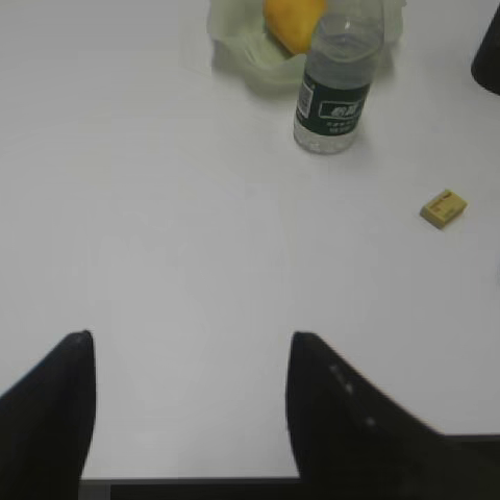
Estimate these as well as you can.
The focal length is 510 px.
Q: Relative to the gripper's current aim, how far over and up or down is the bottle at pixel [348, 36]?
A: The in-plane displacement between the gripper axis and the bottle at pixel [348, 36] amounts to 12.8 cm right and 7.4 cm up.
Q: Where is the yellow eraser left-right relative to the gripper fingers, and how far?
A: The left/right displacement of the yellow eraser relative to the tool tip is 22.2 cm right.
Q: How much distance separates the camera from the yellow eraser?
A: The estimated depth of the yellow eraser from the camera is 43.6 cm.
